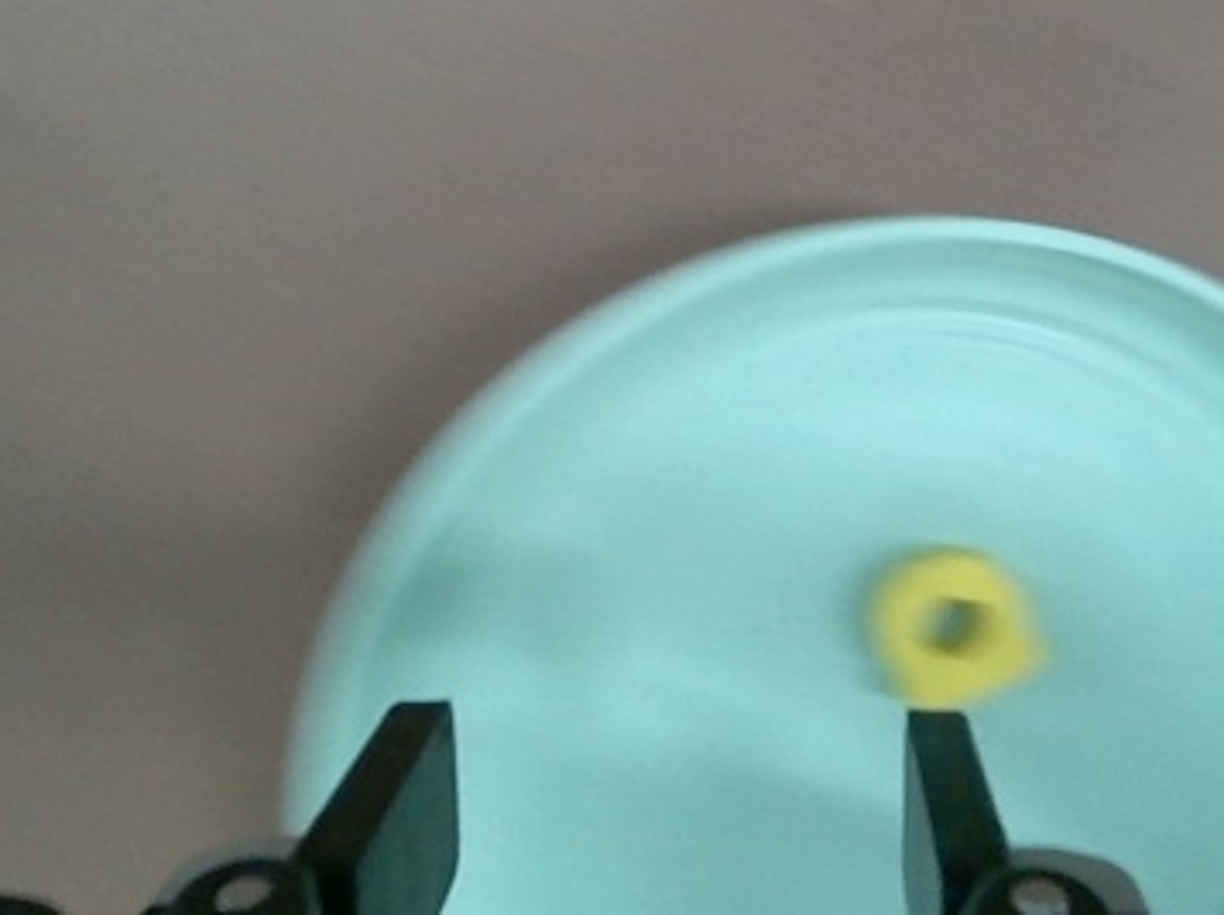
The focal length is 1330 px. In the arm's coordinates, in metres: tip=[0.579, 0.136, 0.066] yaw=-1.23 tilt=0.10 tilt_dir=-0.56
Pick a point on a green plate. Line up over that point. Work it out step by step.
Green plate: pixel (632, 556)
Spot straight below the gripper: (677, 623)
Error right in the image ≈ -0.007 m
Error up in the image ≈ 0.013 m
Image right, in the arm's axes = (cos(yaw), sin(yaw)) = (cos(-1.23), sin(-1.23)) = (0.334, -0.942)
Image up, in the arm's axes = (-sin(yaw), cos(yaw)) = (0.942, 0.334)
Move = error right × image right + error up × image up = -0.007 × (0.334, -0.942) + 0.013 × (0.942, 0.334) = (0.010, 0.011) m
New position = tip + move = (0.579, 0.136) + (0.010, 0.011) = (0.589, 0.147) m
Length of the move = √(0.010² + 0.011²) = 0.015 m
Already lined up (within 0.02 m)? 0.015 < 0.02, so yes
